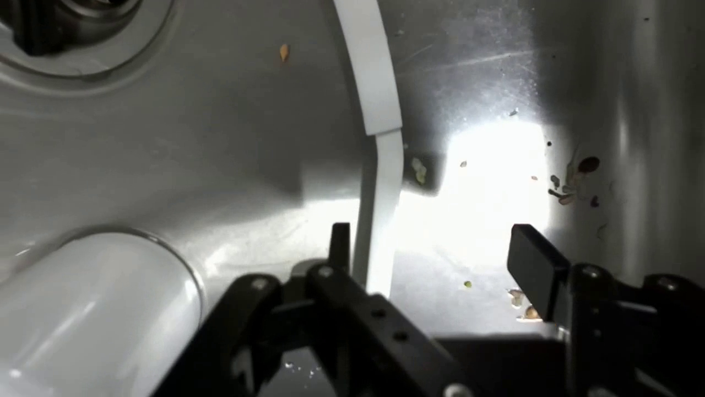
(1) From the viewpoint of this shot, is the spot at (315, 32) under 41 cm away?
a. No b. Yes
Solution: b.
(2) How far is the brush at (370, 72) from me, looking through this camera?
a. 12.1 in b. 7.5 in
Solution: b.
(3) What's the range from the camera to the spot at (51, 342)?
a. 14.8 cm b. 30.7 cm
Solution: a.
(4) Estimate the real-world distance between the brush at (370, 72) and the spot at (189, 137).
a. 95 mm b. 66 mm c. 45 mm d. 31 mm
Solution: a.
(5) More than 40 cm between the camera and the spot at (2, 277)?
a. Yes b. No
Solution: b.
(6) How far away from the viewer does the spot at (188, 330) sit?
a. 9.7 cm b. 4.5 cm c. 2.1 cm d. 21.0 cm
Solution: d.
